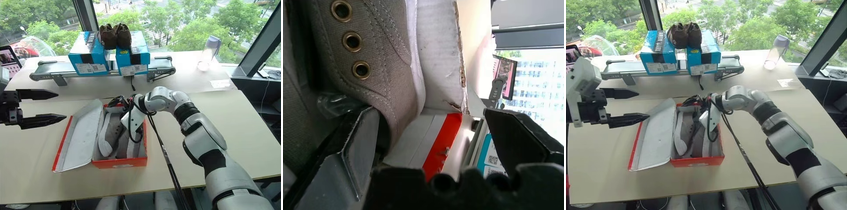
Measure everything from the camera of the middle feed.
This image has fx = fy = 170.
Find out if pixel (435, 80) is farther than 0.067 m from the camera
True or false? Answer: true
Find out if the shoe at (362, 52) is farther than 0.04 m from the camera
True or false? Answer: true
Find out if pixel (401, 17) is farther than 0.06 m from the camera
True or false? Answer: true
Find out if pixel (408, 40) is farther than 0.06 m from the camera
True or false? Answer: true
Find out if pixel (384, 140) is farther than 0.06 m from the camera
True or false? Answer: true
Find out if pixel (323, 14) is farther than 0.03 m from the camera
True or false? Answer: true
